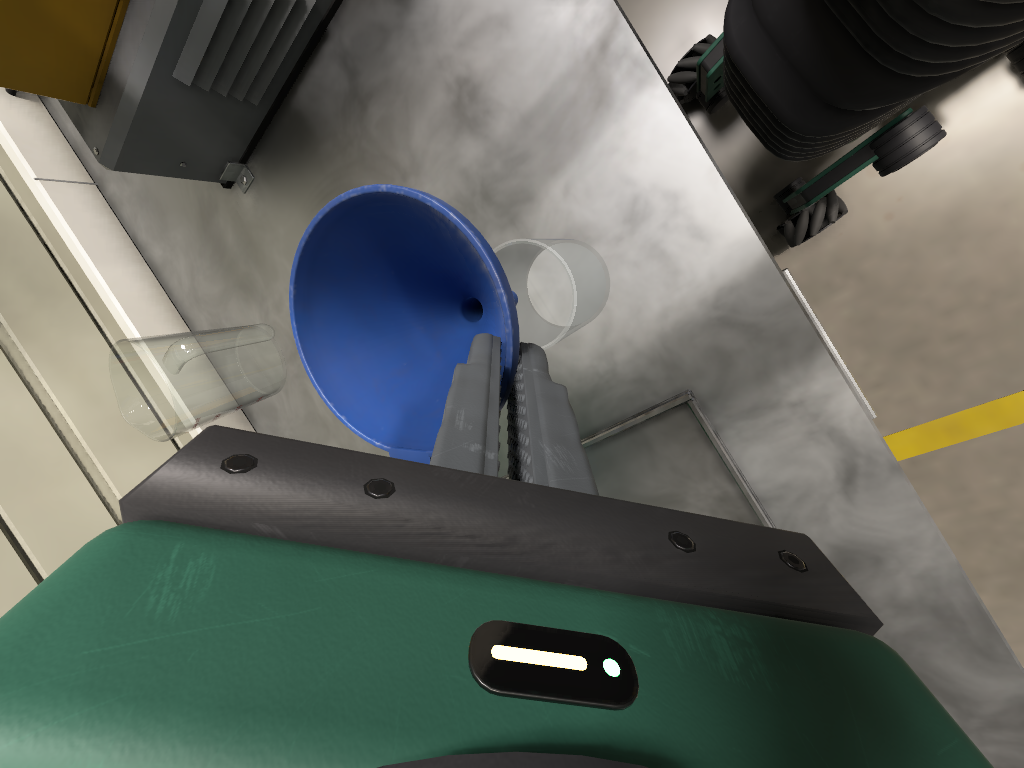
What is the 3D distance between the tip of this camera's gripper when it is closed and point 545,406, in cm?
6.0

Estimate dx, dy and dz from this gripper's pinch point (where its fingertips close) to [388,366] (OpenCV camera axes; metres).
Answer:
(-0.061, -0.001, 0.041)

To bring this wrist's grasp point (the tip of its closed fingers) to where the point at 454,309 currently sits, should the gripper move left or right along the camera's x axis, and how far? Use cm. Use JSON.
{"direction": "left", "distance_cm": 2.9}

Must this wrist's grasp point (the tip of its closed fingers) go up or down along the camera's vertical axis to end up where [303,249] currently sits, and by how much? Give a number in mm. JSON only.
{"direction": "up", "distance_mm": 50}

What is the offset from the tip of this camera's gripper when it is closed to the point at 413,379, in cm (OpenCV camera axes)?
(-4.8, 0.6, 4.1)

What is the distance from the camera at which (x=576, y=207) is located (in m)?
0.369

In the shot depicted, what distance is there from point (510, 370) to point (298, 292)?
11.1 cm

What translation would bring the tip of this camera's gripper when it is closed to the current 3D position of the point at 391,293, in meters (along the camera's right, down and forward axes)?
(-0.059, -0.038, 0.038)

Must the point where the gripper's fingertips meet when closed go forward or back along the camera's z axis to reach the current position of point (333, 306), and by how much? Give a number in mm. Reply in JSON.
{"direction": "forward", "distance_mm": 27}

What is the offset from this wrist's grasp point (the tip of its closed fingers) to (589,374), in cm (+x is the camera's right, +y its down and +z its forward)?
(7.6, -0.1, 22.2)

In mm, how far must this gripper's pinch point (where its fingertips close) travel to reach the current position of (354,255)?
89

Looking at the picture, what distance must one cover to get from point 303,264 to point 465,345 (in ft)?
0.284

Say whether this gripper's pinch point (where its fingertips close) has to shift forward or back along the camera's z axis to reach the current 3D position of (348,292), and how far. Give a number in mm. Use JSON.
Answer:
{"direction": "forward", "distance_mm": 28}

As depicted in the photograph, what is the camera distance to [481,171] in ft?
1.295

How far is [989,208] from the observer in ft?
2.834

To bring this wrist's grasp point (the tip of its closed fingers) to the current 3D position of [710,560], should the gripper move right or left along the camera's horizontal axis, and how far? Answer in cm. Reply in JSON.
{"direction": "right", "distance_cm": 3.6}

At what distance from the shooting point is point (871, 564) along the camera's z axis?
0.353m

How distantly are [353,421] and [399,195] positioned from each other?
0.106 meters

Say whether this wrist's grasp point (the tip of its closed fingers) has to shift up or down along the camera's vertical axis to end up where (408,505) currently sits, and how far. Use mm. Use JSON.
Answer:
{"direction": "down", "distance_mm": 27}

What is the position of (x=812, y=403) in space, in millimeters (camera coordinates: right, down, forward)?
(235, 15, 337)
